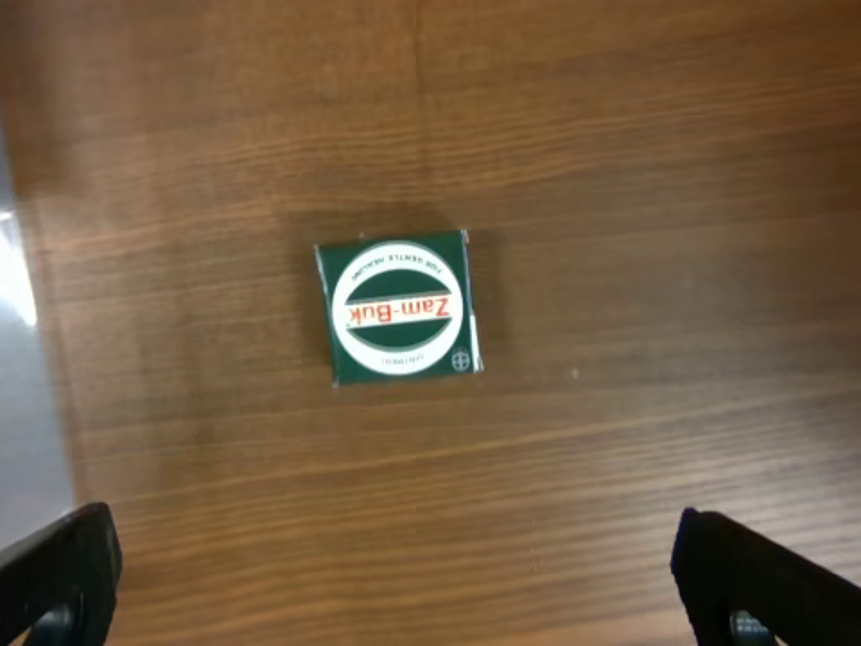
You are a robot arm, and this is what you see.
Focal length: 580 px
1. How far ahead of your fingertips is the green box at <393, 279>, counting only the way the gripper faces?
Approximately 16.2 cm.
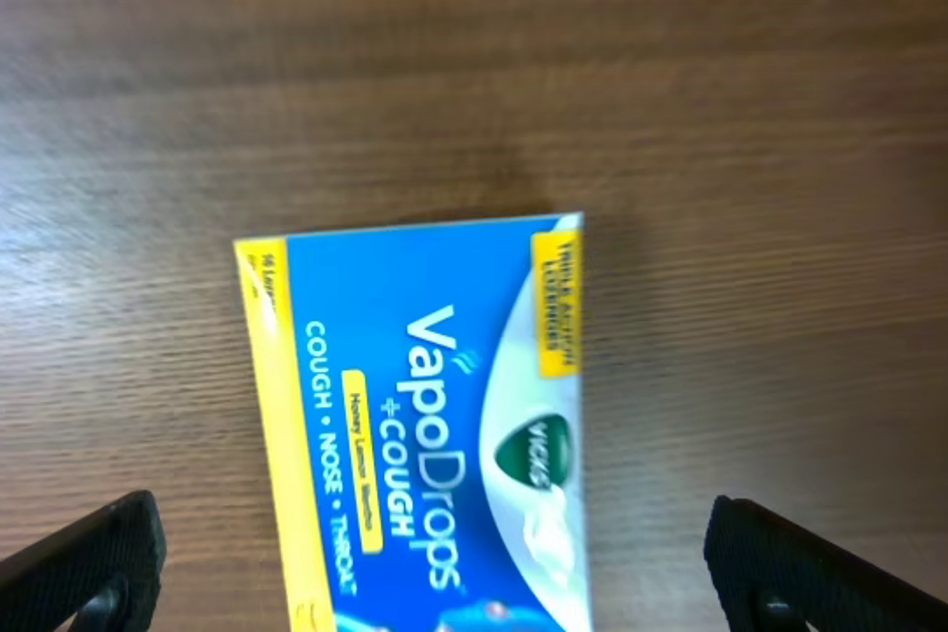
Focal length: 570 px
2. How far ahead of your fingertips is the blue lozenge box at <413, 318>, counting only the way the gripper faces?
Approximately 4.8 cm.
